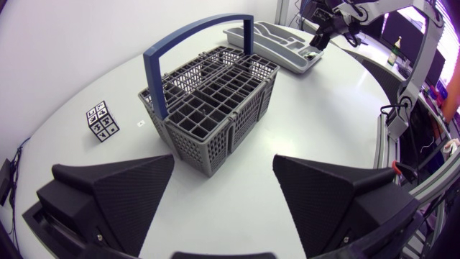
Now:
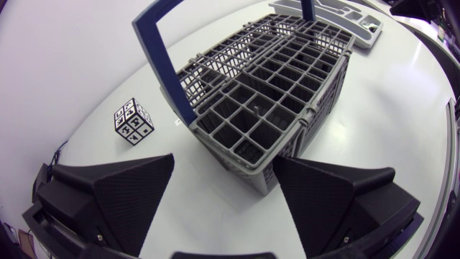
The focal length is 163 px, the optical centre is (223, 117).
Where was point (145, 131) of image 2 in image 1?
[112, 130]
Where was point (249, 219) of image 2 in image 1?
[200, 195]
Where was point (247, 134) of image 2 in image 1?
[198, 124]
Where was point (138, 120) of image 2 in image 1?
[108, 120]
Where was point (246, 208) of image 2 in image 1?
[196, 186]
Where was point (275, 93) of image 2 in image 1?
[215, 103]
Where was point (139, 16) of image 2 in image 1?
[151, 52]
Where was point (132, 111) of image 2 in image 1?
[104, 112]
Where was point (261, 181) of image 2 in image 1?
[207, 156]
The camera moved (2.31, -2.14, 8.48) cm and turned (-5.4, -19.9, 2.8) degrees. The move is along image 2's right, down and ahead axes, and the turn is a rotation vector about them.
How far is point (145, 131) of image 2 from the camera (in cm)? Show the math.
Same point in image 1: (112, 130)
Lens distortion: too large to triangulate
Depth by eye ~ 30.1 cm
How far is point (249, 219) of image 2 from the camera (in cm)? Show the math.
Same point in image 1: (200, 195)
Lens distortion: too large to triangulate
Depth by eye ~ 17.1 cm
